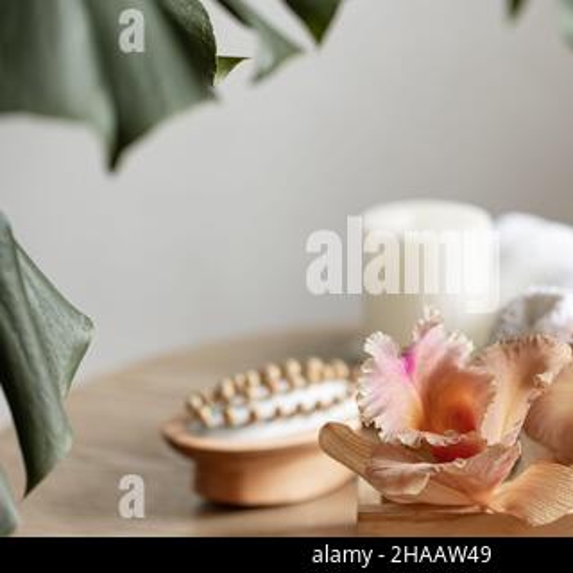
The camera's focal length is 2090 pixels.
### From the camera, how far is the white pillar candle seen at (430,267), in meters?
1.333 m.

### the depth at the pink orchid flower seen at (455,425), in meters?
1.064 m.

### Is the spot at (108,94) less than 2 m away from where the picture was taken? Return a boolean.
True

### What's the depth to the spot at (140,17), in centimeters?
93.0 cm.

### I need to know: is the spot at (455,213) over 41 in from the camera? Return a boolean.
True

